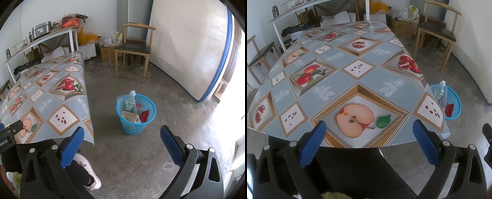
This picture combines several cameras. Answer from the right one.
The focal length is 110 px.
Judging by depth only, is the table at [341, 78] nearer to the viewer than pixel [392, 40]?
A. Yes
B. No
A
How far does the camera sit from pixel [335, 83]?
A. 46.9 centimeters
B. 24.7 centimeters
B
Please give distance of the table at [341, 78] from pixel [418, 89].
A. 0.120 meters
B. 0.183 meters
B
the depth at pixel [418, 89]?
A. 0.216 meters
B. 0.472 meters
A
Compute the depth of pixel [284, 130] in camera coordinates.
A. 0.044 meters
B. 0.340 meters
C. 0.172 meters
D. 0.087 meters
C
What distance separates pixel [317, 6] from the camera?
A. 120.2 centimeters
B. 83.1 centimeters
A
